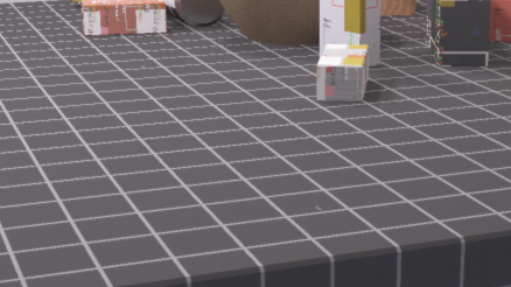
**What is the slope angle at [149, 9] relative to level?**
89°

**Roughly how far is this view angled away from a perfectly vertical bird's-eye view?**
74°

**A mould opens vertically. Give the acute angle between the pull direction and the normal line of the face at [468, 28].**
90°

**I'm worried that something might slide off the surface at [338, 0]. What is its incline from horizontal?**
90°

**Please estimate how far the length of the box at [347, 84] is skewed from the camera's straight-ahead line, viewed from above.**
9°

